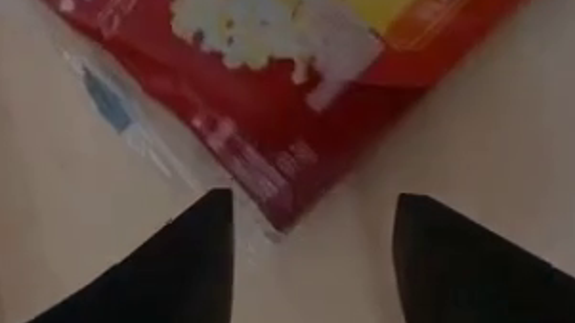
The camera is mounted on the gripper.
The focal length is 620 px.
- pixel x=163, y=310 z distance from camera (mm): 65
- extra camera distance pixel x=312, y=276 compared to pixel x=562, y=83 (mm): 22
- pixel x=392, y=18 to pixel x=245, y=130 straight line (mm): 40
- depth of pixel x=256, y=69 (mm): 134
